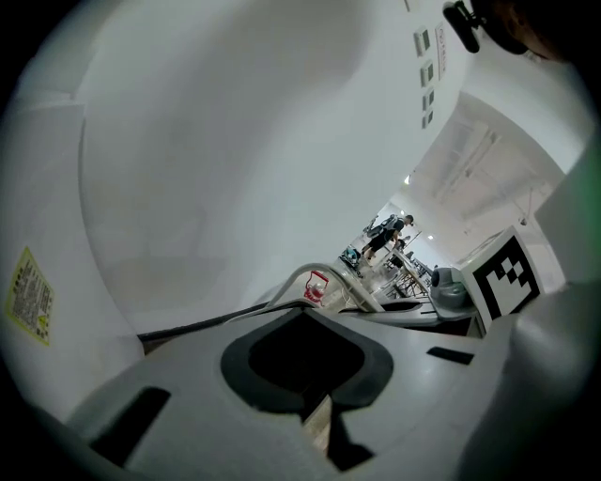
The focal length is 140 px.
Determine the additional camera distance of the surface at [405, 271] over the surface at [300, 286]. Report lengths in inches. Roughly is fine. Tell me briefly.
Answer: Just about 38 inches.
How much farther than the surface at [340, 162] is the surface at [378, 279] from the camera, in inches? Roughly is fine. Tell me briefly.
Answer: About 105 inches further away.
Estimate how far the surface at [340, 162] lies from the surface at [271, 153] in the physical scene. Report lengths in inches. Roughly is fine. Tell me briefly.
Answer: About 8 inches.
